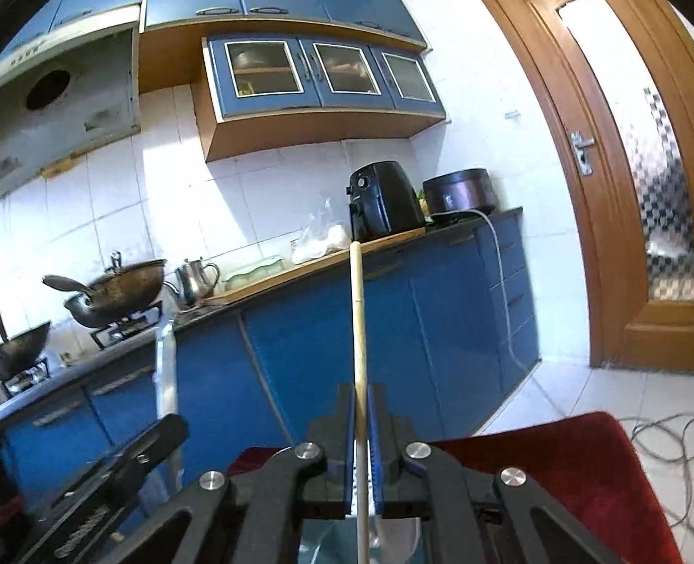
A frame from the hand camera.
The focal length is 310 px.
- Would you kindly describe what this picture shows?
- A gripper holds a thin wooden stick upright in a kitchen with blue cabinets, pans on a stove, countertop appliances and a wooden door.
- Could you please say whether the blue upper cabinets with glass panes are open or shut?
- The blue upper cabinets with glass panes are shut.
- How far away does the point at [538, 235] sit from the point where this was shot? No need to be exact. Don't use digits.
- One hundred twenty centimetres
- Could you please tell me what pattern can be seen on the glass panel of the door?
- A checkered pattern
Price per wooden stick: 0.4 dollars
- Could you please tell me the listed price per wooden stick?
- 0.4 dollars
- Which has the larger depth value, the point at pixel [397, 537] or the point at pixel [322, 558]?
- The point at pixel [322, 558]
